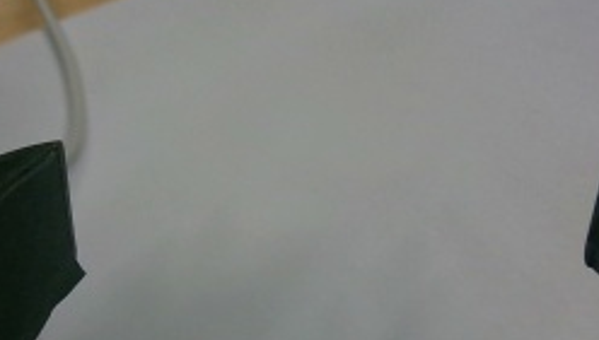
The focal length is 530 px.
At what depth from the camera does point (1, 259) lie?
0.069 metres

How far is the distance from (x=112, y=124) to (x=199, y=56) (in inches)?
2.77

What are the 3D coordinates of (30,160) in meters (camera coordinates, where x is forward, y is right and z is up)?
(0.077, -0.041, 0.001)

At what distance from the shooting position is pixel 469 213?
245 mm

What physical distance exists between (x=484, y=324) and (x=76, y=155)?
0.196 m

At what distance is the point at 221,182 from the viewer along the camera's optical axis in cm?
24.6

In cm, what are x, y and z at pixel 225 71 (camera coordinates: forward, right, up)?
(29.9, -4.3, 5.7)

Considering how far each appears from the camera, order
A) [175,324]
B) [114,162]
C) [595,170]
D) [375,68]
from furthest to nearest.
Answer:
[375,68]
[595,170]
[114,162]
[175,324]

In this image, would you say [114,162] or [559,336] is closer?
[559,336]

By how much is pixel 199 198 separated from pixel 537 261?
150 mm

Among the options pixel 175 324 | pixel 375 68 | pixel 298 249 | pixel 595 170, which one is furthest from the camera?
pixel 375 68

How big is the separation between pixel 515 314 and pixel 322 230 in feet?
0.275

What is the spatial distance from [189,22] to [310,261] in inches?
7.33

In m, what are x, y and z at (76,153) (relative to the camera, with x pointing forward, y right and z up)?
(0.251, -0.109, 0.008)

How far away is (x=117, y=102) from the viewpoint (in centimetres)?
27.6

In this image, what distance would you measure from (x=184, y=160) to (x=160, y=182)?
0.017m

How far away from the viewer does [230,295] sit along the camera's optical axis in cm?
20.9

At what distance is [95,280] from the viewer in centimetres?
20.8

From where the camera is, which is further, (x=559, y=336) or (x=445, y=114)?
(x=445, y=114)

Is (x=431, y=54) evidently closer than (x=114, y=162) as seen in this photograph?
No

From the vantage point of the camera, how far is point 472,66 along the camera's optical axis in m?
0.319

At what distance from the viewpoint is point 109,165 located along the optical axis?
0.247 m

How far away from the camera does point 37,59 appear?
0.962 ft
